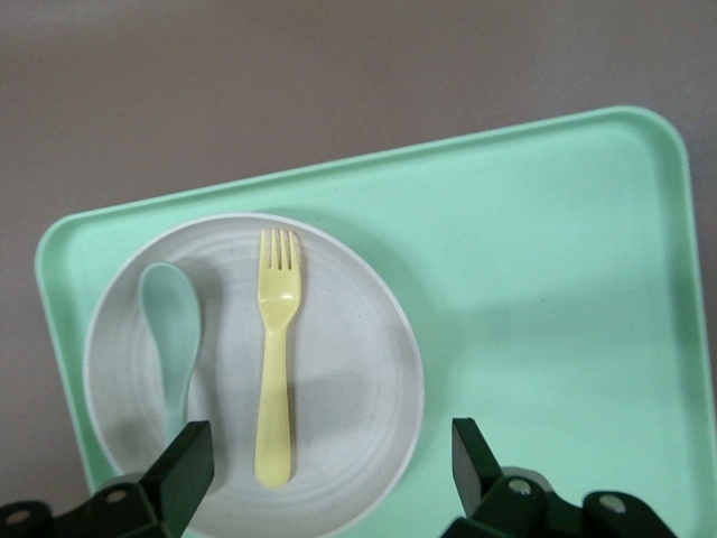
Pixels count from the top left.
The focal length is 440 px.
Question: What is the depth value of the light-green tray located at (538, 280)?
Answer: 0.249 m

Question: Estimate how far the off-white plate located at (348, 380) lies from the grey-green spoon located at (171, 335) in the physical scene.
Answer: 0.114 m

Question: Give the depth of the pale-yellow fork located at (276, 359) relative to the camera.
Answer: 0.264 m

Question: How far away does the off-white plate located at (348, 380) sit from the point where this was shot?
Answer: 0.267 m

